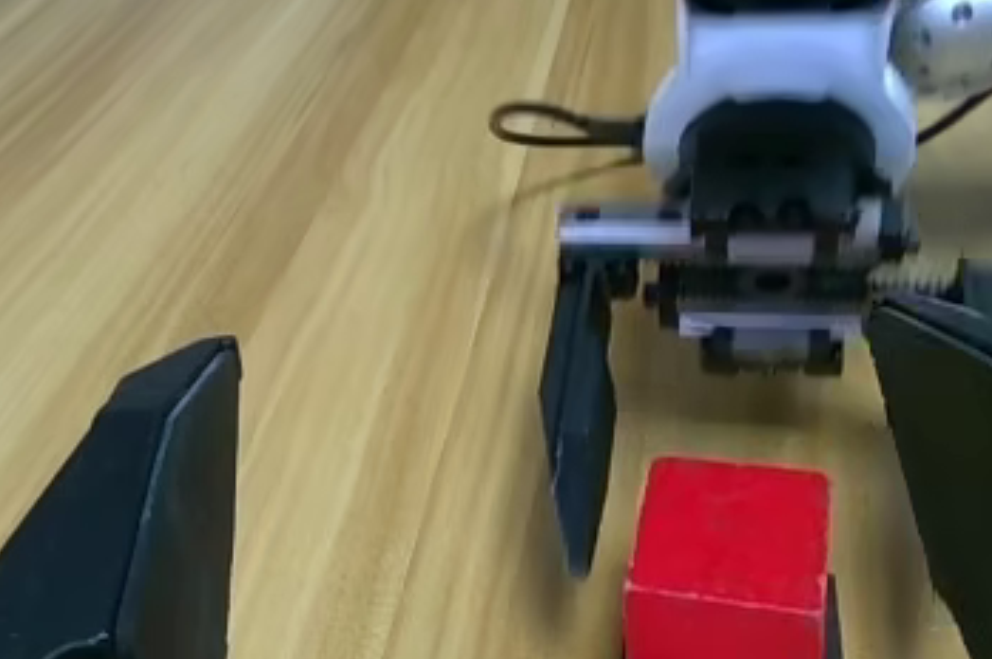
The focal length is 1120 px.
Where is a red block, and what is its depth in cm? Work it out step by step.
Location: (723, 614)
Opposite edges: (628, 583), (826, 601)
Span in the image = sqrt((826 - 628)^2 + (601 - 583)^2) = 199 px
Physical span ≈ 3.9 cm
Distance = focal length * physical span / span in the image = 1120 * 3.9 / 199 = 21.9 cm
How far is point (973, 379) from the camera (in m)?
0.098
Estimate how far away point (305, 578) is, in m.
0.293
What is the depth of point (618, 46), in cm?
51.8
